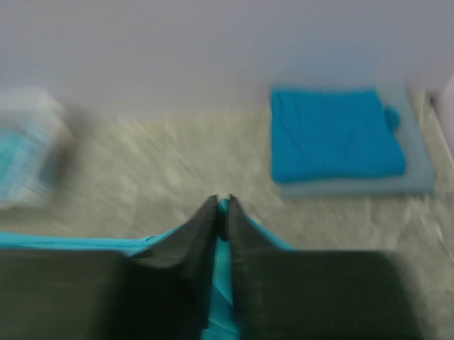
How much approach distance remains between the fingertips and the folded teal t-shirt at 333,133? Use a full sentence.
Depth-wise, along the approach, the folded teal t-shirt at 333,133 lies in front of the fingers by 0.308 meters.

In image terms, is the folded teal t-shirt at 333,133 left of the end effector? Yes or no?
no

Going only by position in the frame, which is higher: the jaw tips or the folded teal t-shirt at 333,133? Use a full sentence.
In the frame, the folded teal t-shirt at 333,133 appears higher than the jaw tips.

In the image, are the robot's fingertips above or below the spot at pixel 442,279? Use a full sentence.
In the image, the robot's fingertips are above the spot at pixel 442,279.

